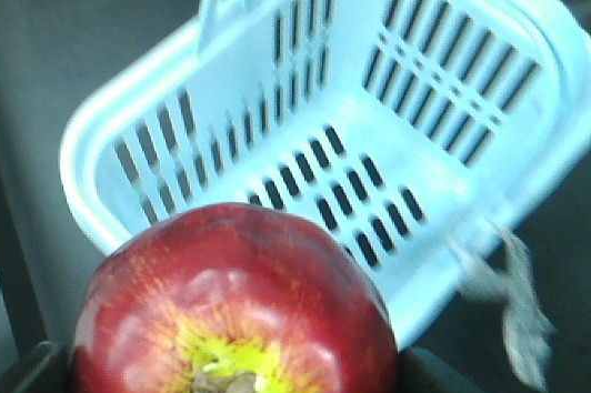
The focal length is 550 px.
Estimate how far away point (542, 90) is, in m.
0.33
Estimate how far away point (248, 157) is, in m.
0.44
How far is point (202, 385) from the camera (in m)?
0.10
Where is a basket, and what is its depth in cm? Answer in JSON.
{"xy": [409, 124], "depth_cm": 44.6}
